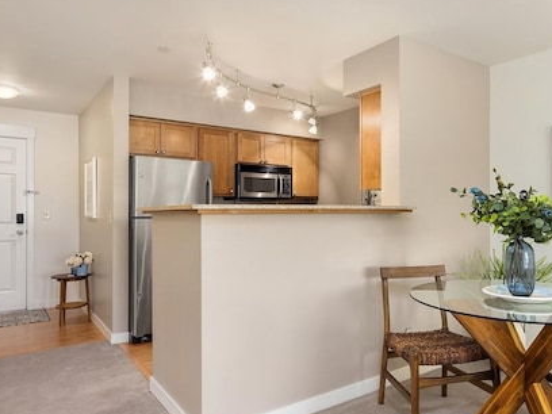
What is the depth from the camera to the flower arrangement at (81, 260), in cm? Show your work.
Opposite edges: (65, 261), (93, 257)
True size across the line of sight ≈ 29.6 cm
Size in pixels = √((93 - 65)² + (261 - 257)²) = 28 px
Focal length ≈ 420 px
Distance from the camera = focal length × true size / size in pixels = 420 × 29.6 / 28 = 444.0 cm
